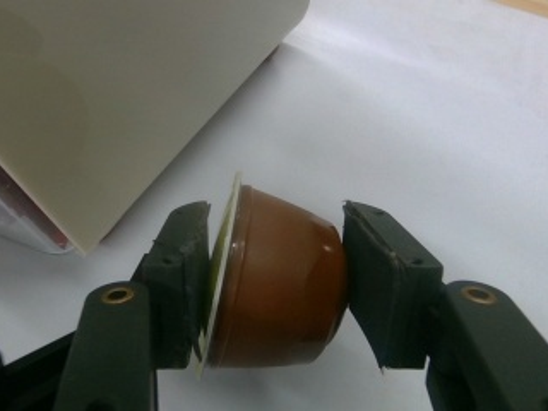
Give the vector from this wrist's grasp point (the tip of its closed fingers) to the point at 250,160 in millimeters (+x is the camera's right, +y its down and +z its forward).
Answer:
(-10, -27, 54)

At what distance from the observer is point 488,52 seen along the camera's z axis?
0.712 feet

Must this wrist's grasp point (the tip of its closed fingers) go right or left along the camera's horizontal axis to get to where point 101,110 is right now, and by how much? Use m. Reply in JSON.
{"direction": "left", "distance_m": 0.044}

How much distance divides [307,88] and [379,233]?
12.5 centimetres

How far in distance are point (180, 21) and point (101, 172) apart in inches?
1.93

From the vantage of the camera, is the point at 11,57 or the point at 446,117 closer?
the point at 11,57

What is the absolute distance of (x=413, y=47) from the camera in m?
0.214

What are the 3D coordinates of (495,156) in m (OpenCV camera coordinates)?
(0.102, -0.023, 0.181)

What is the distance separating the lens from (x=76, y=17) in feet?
0.239

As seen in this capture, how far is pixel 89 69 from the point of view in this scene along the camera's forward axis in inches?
3.25

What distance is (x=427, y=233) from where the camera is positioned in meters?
0.158

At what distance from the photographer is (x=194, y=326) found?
0.078m

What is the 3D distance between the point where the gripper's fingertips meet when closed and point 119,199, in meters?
0.052

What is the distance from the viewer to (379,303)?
80mm

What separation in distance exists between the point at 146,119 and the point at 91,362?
0.266 feet

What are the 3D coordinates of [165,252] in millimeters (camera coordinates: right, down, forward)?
(-22, 10, 74)

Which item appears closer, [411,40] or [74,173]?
[74,173]

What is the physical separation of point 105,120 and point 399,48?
175 millimetres

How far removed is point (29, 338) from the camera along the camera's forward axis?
122 millimetres

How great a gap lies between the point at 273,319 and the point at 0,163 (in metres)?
0.066

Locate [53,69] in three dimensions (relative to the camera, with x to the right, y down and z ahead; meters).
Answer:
(-0.046, -0.028, 0.073)

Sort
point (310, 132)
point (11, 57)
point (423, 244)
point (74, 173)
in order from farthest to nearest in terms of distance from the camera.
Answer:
point (310, 132), point (423, 244), point (74, 173), point (11, 57)

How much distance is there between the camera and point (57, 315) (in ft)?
0.414

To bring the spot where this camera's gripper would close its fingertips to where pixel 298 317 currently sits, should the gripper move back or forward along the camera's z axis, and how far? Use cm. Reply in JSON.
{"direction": "back", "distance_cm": 2.9}

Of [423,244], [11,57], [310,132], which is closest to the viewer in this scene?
[11,57]

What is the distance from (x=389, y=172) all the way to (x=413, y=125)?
0.105 feet

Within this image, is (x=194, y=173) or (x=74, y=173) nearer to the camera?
(x=74, y=173)
